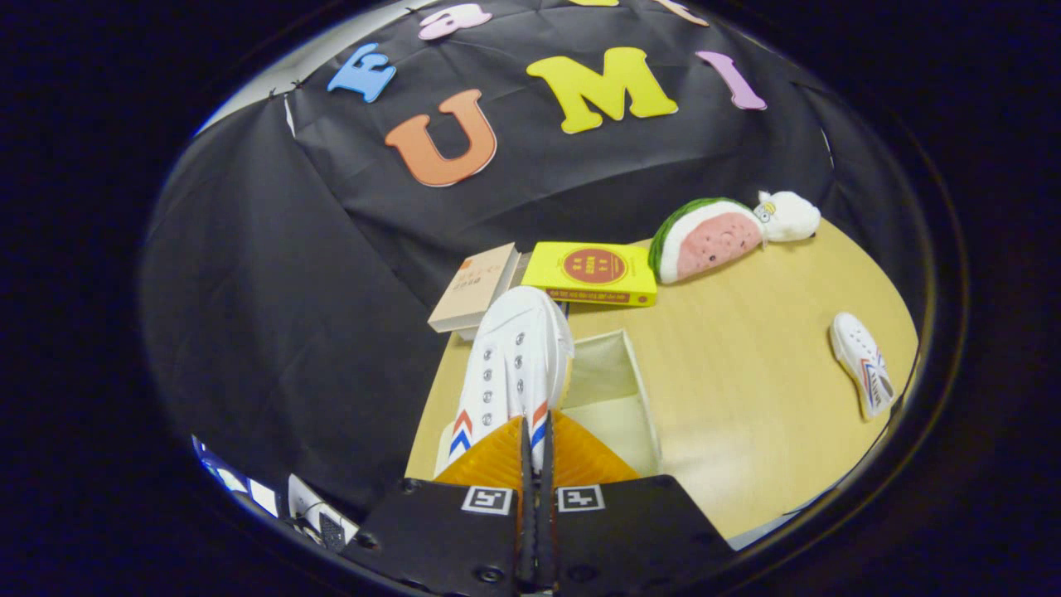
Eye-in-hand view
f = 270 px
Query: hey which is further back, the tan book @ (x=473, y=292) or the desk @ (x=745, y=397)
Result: The tan book
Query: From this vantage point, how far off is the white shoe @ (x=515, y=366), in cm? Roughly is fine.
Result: 16 cm
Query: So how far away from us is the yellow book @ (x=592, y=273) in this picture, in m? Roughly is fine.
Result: 0.51 m
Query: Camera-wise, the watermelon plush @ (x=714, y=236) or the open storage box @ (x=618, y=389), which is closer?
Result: The open storage box
